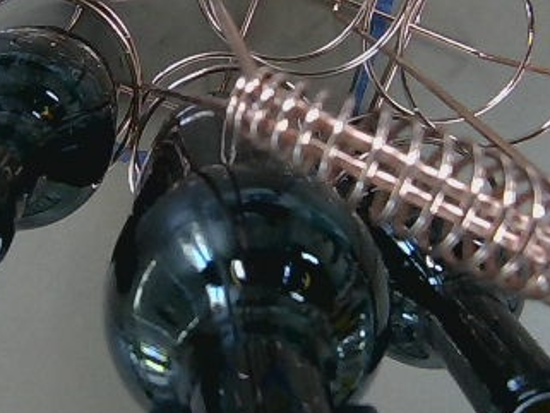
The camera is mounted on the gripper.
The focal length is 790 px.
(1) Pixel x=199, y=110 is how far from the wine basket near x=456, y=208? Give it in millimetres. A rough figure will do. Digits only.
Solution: 189
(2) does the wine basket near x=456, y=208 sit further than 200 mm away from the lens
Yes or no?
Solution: No.
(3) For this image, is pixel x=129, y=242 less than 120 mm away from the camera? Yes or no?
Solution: No.
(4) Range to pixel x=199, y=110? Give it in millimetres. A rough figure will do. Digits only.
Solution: 307
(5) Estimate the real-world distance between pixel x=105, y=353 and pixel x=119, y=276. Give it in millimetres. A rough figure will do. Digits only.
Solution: 296
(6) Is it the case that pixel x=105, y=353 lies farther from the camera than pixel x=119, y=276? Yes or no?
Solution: Yes.
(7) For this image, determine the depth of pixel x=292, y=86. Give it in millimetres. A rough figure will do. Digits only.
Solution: 131
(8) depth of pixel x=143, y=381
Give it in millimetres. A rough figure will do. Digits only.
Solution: 188
